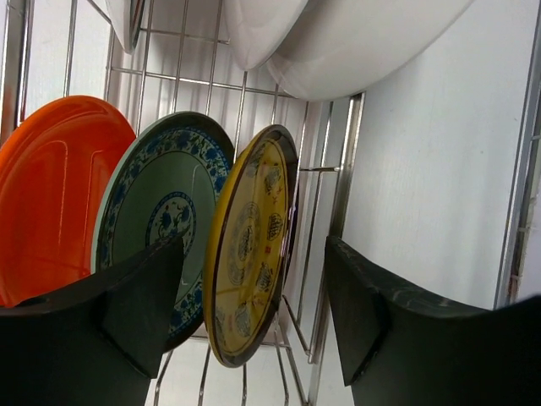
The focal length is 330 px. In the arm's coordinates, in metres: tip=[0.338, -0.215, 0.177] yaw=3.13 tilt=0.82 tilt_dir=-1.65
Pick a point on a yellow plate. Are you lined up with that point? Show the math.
Yellow plate: at (247, 249)
Spot straight below the gripper: (249, 225)
Gap right in the picture ≈ -0.001 m
Gap up in the picture ≈ -0.018 m
Picture right, in the arm's axes = (cos(yaw), sin(yaw)) = (cos(3.13), sin(3.13)) = (-1.000, 0.012)
Picture up, in the arm's axes = (-sin(yaw), cos(yaw)) = (-0.012, -1.000)
Move = gap right × picture right + gap up × picture up = -0.001 × (-1.000, 0.012) + (-0.018) × (-0.012, -1.000) = (0.001, 0.018) m
New position = tip + move = (0.338, -0.215) + (0.001, 0.018) = (0.339, -0.197) m
Distance to move = √(0.001² + 0.018²) = 0.018 m
Lined up (within 0.02 m)? 0.018 < 0.02, so yes
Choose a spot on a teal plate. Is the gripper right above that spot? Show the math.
Teal plate: at (167, 179)
Spot straight below the gripper: (249, 225)
Gap right in the picture ≈ -0.050 m
Gap up in the picture ≈ 0.028 m
Picture right, in the arm's axes = (cos(yaw), sin(yaw)) = (cos(3.13), sin(3.13)) = (-1.000, 0.012)
Picture up, in the arm's axes = (-sin(yaw), cos(yaw)) = (-0.012, -1.000)
Move = gap right × picture right + gap up × picture up = -0.050 × (-1.000, 0.012) + 0.028 × (-0.012, -1.000) = (0.050, -0.029) m
New position = tip + move = (0.338, -0.215) + (0.050, -0.029) = (0.388, -0.244) m
Distance to move = √(0.050² + (-0.029)²) = 0.058 m
Lined up (within 0.02 m)? 0.058 ≥ 0.02, so no
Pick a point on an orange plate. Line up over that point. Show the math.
Orange plate: at (59, 160)
Spot straight below the gripper: (249, 225)
Gap right in the picture ≈ -0.102 m
Gap up in the picture ≈ 0.039 m
Picture right, in the arm's axes = (cos(yaw), sin(yaw)) = (cos(3.13), sin(3.13)) = (-1.000, 0.012)
Picture up, in the arm's axes = (-sin(yaw), cos(yaw)) = (-0.012, -1.000)
Move = gap right × picture right + gap up × picture up = -0.102 × (-1.000, 0.012) + 0.039 × (-0.012, -1.000) = (0.102, -0.040) m
New position = tip + move = (0.338, -0.215) + (0.102, -0.040) = (0.440, -0.255) m
Distance to move = √(0.102² + (-0.040)²) = 0.110 m
Lined up before moving (within 0.02 m)? 0.110 ≥ 0.02, so no
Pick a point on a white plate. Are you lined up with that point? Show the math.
White plate: at (342, 46)
Spot straight below the gripper: (249, 225)
Gap right in the picture ≈ 0.044 m
Gap up in the picture ≈ 0.094 m
Picture right, in the arm's axes = (cos(yaw), sin(yaw)) = (cos(3.13), sin(3.13)) = (-1.000, 0.012)
Picture up, in the arm's axes = (-sin(yaw), cos(yaw)) = (-0.012, -1.000)
Move = gap right × picture right + gap up × picture up = 0.044 × (-1.000, 0.012) + 0.094 × (-0.012, -1.000) = (-0.045, -0.093) m
New position = tip + move = (0.338, -0.215) + (-0.045, -0.093) = (0.293, -0.308) m
Distance to move = √((-0.045)² + (-0.093)²) = 0.103 m
Lined up (within 0.02 m)? 0.103 ≥ 0.02, so no
